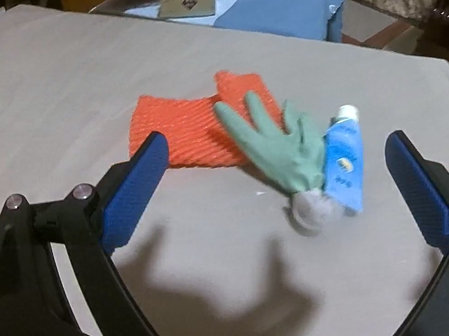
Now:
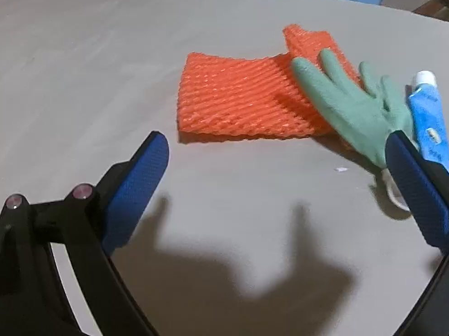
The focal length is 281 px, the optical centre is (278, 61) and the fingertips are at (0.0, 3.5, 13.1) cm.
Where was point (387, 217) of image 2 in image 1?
[300, 235]
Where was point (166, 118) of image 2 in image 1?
[122, 150]
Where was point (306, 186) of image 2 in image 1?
[231, 207]
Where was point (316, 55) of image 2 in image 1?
[241, 96]
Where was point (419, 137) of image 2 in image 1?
[327, 168]
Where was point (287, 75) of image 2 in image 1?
[215, 114]
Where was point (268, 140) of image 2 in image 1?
[201, 168]
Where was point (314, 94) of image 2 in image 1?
[232, 132]
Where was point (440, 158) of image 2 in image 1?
[350, 185]
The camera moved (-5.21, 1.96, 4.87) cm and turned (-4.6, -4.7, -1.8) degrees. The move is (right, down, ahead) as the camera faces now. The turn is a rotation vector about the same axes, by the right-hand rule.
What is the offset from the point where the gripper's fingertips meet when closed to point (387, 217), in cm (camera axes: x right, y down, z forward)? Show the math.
Match in image 1: (300, 235)
Lens distortion: too large to triangulate
Depth ≈ 17.7 cm
Right of the camera ≈ 8.3 cm
Down from the camera ≈ 11.8 cm
Offset = (right, down, depth) - fingertips = (8.3, 11.8, 17.7) - (0.0, 3.5, 13.1) = (8.3, 8.3, 4.6) cm
Between the fingers? no
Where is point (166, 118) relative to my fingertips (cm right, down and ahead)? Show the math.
Match in image 1: (122, 150)
Lens distortion: too large to triangulate
Depth ≈ 24.7 cm
Right of the camera ≈ -10.6 cm
Down from the camera ≈ 5.4 cm
Offset = (right, down, depth) - fingertips = (-10.6, 5.4, 24.7) - (0.0, 3.5, 13.1) = (-10.6, 1.9, 11.6) cm
Between the fingers? no
